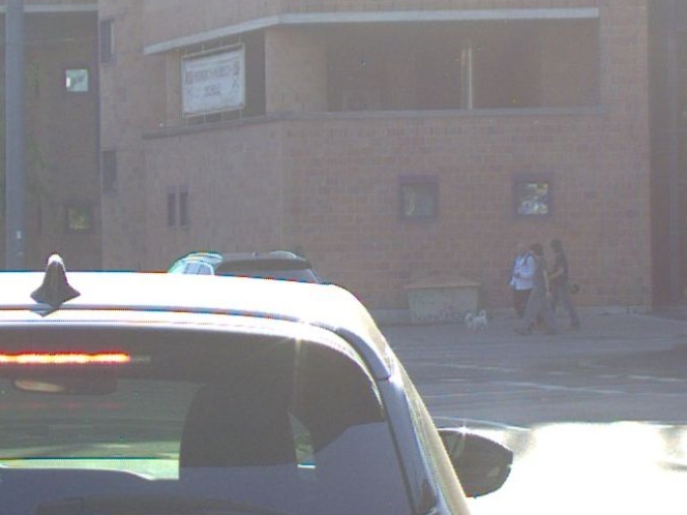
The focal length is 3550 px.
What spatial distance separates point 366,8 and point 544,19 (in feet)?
14.2

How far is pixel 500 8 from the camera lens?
7472 centimetres

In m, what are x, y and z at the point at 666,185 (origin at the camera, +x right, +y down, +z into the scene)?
(6.79, -1.51, 74.72)

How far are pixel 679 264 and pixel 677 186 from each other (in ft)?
5.36

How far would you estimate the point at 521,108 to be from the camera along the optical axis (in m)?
74.7

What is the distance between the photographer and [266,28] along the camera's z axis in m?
78.3

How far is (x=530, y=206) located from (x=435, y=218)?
2.01 metres

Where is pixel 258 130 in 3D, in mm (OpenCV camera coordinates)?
(-1915, -2806, 79200)

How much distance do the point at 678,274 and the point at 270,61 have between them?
1056 cm

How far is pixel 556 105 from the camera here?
74660mm

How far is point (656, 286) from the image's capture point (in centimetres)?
7474

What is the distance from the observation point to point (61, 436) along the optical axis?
5667mm

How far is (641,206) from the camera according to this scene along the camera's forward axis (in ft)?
245

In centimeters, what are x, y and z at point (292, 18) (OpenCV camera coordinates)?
(-111, -512, 7626)

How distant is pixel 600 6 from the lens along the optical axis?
74675mm

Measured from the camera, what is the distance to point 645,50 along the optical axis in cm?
7470
